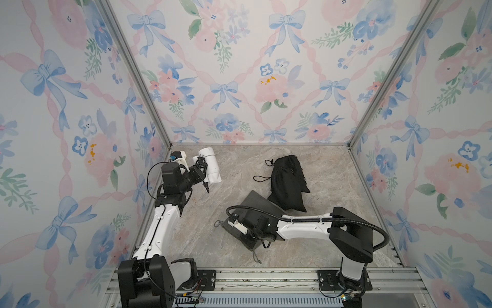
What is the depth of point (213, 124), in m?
1.15
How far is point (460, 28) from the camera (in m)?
0.62
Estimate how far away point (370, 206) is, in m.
0.97
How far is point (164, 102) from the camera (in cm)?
102.4
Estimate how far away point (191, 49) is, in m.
0.84
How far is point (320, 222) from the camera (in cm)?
50.6
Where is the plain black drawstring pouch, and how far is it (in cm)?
(293, 164), 102.6 cm
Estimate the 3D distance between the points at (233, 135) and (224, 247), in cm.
65.9
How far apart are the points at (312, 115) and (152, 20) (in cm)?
87.3
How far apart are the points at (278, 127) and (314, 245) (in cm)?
67.5
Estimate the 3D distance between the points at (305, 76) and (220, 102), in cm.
45.5
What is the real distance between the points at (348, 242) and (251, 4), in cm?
86.7
